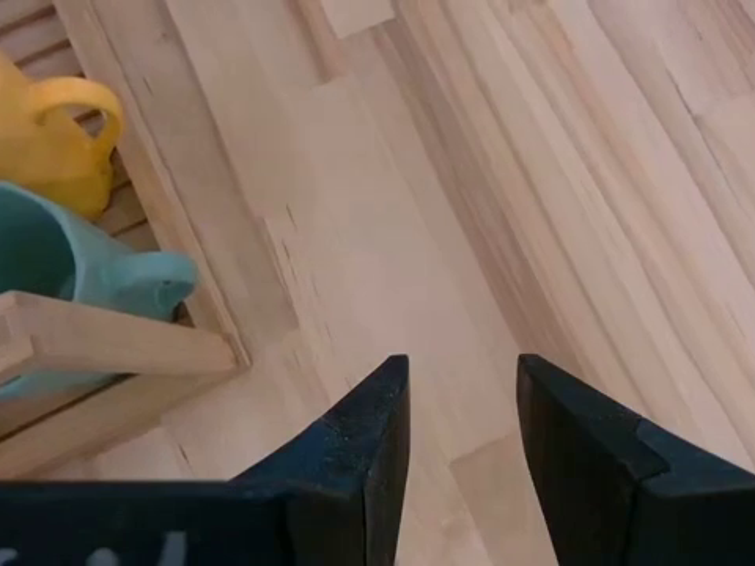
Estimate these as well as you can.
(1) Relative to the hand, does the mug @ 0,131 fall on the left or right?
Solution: Left.
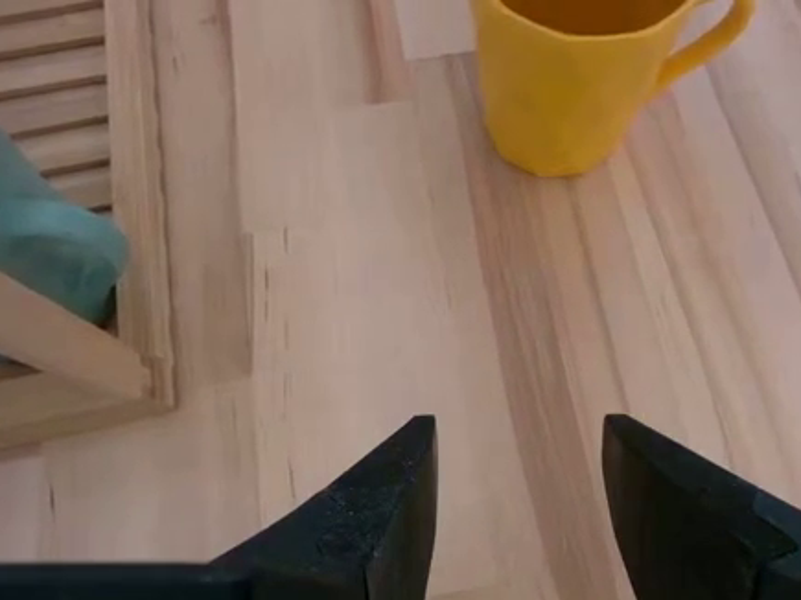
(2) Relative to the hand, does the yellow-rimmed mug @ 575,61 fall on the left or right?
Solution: Right.
